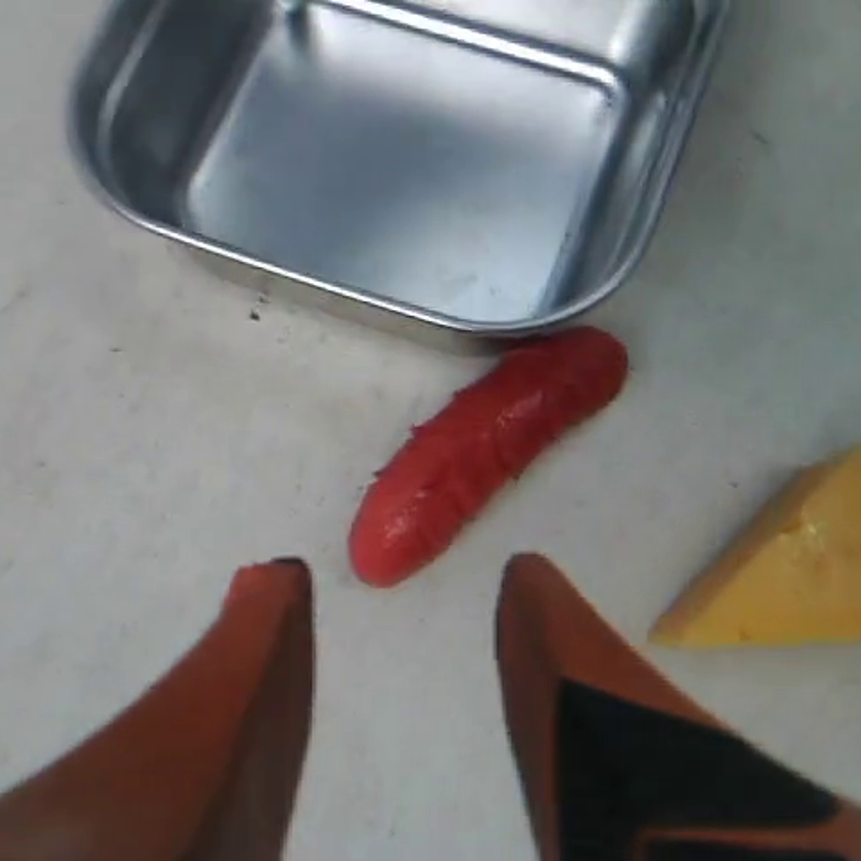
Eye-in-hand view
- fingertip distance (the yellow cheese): 13.9 centimeters
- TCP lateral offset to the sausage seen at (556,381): right by 4.1 centimeters
